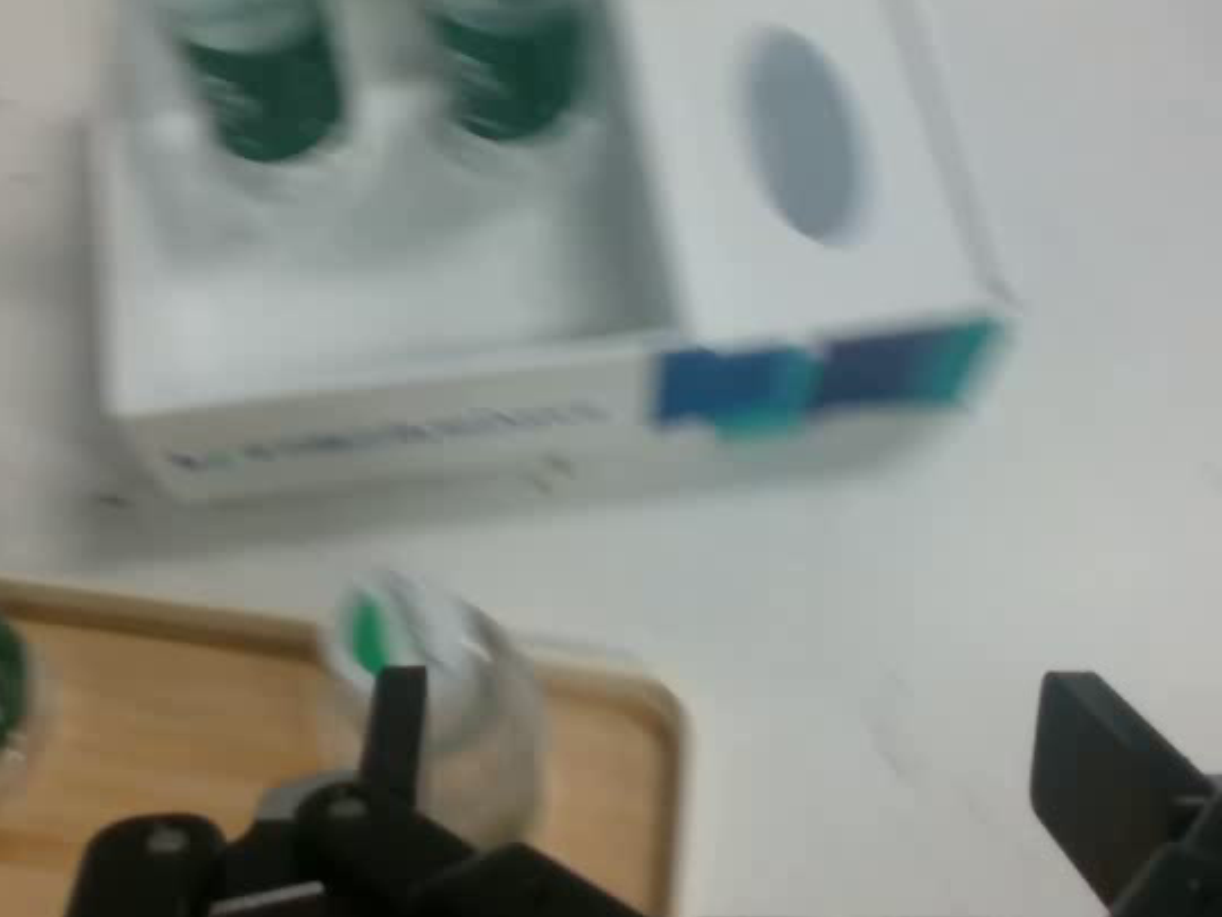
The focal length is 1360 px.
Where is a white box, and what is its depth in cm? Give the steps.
Location: (747, 247)
Edges: (100, 230), (950, 135)
Span in pixels = sqrt((950 - 100)^2 + (230 - 135)^2) = 855 px
Real span ≈ 29.2 cm
Depth = focal length * real span / span in pixels = 1360 * 29.2 / 855 = 46.4 cm
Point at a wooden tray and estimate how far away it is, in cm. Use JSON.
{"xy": [188, 709], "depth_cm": 47.7}
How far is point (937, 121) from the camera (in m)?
0.477
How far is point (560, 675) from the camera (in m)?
0.472
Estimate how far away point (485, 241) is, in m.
0.542
